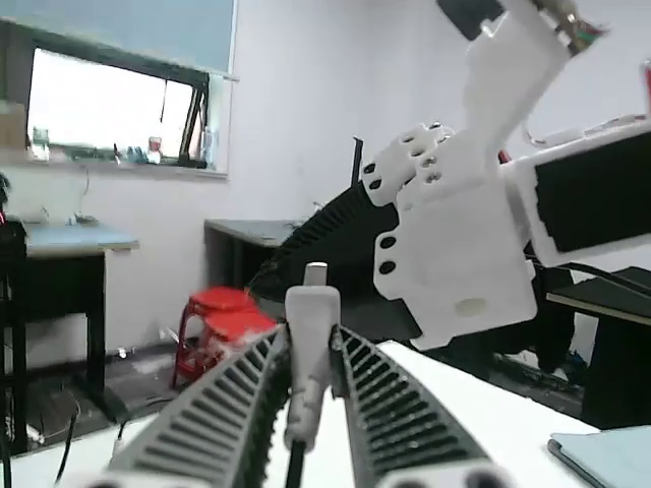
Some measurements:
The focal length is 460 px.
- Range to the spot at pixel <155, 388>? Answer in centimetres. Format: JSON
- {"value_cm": 204.0}
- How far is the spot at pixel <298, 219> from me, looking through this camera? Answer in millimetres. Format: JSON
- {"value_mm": 2815}
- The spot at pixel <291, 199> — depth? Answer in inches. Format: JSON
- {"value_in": 108.8}
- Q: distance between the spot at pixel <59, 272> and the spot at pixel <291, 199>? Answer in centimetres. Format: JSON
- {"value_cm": 136.5}
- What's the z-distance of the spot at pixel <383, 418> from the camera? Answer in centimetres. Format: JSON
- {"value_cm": 9.0}
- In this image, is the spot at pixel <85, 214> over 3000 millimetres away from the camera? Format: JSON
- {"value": false}
